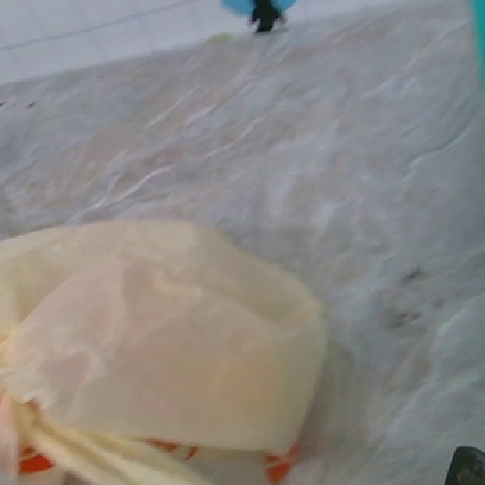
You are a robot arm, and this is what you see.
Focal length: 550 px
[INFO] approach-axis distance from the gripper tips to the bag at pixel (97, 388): 0.111 m.
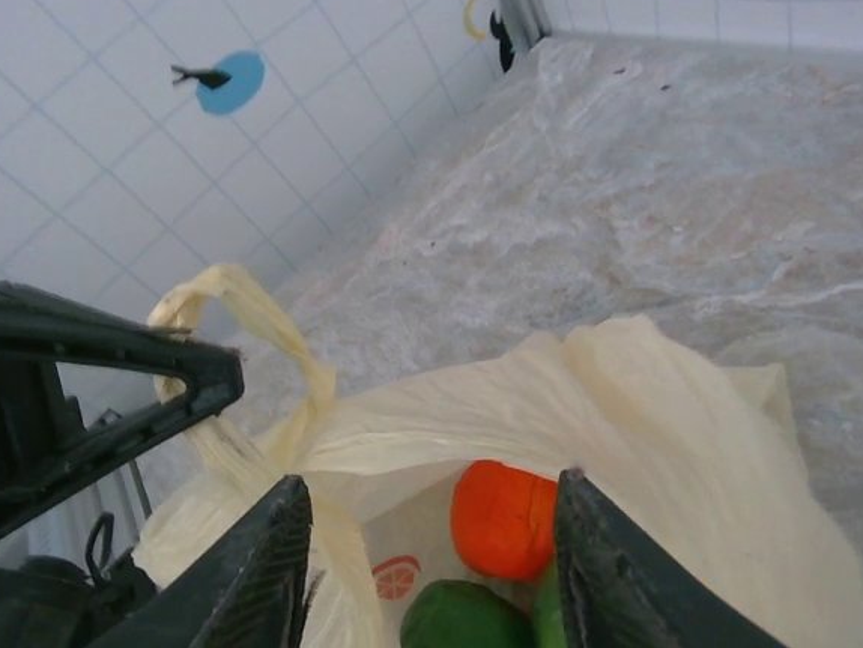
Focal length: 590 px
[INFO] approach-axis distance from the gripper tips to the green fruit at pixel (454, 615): 0.125 m.
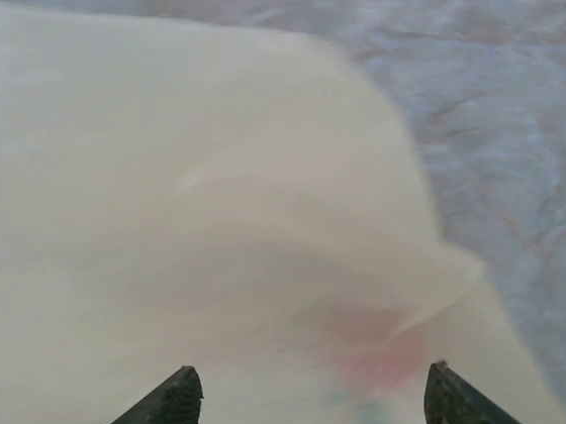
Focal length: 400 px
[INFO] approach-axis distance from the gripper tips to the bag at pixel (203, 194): 0.110 m.
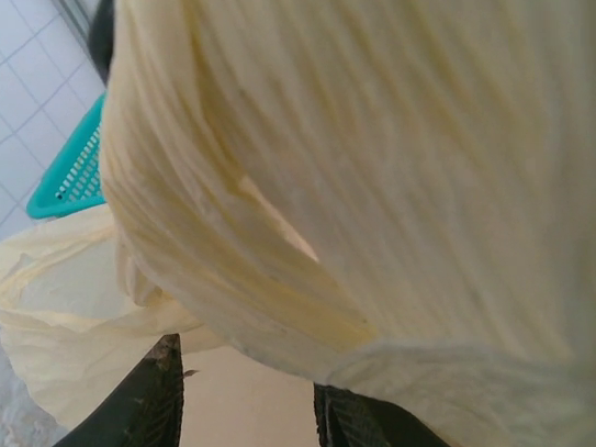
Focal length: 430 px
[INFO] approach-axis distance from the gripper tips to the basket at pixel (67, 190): 0.369 m.
